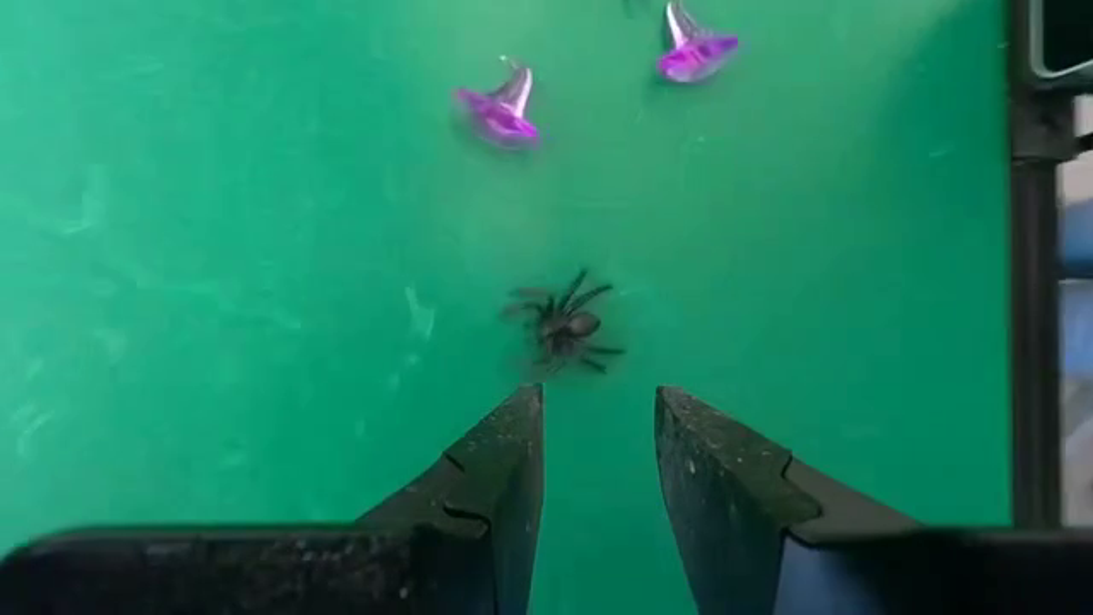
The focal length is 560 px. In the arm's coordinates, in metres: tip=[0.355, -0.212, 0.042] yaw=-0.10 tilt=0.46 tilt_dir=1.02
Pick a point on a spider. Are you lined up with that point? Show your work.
Spider: pixel (564, 325)
Going straight down, the gripper lands at: (557, 391)
Offset right in the picture ≈ 0.002 m
Offset up in the picture ≈ 0.018 m
Picture right, in the arm's axes = (cos(yaw), sin(yaw)) = (cos(-0.10), sin(-0.10)) = (0.995, -0.100)
Picture up, in the arm's axes = (-sin(yaw), cos(yaw)) = (0.100, 0.995)
Move = offset right × picture right + offset up × picture up = 0.002 × (0.995, -0.100) + 0.018 × (0.100, 0.995) = (0.004, 0.018) m
Target = tip + move = (0.355, -0.212) + (0.004, 0.018) = (0.359, -0.194) m
Distance to move = √(0.004² + 0.018²) = 0.018 m
Lined up (within 0.02 m)? 0.018 < 0.02, so yes
